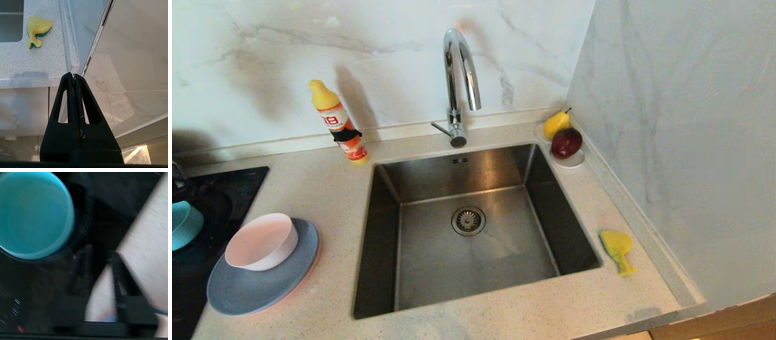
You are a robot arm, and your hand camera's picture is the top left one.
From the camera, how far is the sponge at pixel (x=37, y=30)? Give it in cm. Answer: About 32.8 cm.
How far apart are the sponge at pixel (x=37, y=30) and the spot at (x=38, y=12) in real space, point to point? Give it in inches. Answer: About 3.6 in.
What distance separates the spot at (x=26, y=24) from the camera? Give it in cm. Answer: About 35.6 cm.
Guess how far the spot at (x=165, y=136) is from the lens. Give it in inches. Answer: About 32.7 in.
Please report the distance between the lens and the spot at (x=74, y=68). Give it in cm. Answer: About 28.5 cm.
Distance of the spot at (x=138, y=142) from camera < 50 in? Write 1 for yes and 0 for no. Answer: 1
